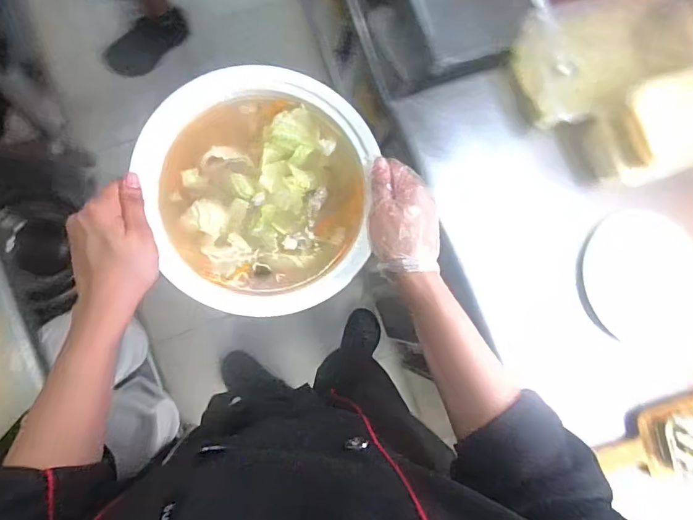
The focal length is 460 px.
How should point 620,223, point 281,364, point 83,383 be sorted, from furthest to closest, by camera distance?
point 281,364
point 620,223
point 83,383

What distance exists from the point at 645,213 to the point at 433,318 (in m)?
0.598

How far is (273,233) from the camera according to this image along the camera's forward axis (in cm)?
44.6

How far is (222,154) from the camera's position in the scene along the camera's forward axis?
44.7 centimetres

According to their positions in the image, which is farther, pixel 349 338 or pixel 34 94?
pixel 349 338

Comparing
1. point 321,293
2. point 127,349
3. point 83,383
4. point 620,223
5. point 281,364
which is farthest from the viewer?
point 281,364

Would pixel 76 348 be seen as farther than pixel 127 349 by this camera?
No

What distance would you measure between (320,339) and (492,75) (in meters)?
0.885

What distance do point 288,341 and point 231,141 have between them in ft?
3.087

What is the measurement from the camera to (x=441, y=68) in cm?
68.9

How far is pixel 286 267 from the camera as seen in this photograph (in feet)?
1.456

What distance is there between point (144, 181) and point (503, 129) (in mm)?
543

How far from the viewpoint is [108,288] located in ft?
1.193

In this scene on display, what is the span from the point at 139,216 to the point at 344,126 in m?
0.208

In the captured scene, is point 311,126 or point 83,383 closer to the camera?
point 83,383

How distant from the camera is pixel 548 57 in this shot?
665 mm

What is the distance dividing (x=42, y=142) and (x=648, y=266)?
129.8 centimetres

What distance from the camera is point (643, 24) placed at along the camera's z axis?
65.9 cm

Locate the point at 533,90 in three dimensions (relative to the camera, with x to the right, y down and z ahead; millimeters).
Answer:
(276, -251, 680)

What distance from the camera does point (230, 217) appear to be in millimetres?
446

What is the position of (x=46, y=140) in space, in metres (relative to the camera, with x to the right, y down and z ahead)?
(-0.711, -0.284, 1.091)

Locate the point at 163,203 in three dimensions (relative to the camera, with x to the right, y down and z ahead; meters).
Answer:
(-0.172, -0.053, 0.432)

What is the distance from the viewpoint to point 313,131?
46.9cm
